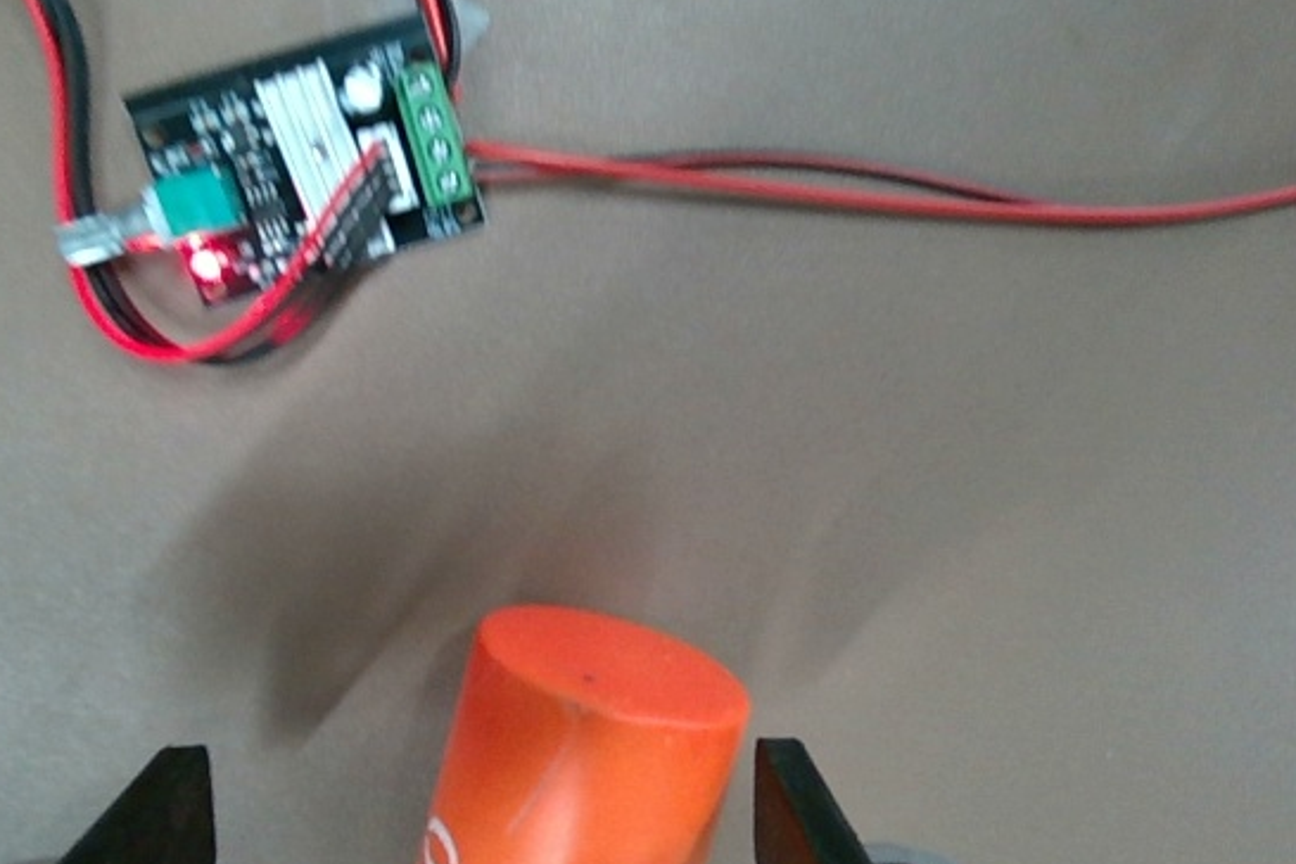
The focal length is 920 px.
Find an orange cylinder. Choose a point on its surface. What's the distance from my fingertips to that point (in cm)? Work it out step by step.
Where the fingertips would meet: at (488, 764), depth ~ 16.4 cm
Orange cylinder: at (599, 727), depth ~ 12.9 cm
Ahead = object depth - fingertip depth = 12.9 - 16.4 = -3.5 cm
Right of the fingertips ~ 1.8 cm
Down from the fingertips ~ -1.8 cm
Distance = sqrt(ahead**2 + right**2 + down**2) = sqrt((-3.5)**2 + 1.8**2 + (-1.8)**2) = 4.3 cm
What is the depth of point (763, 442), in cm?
17.2
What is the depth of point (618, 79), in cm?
15.9
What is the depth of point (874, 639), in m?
0.181
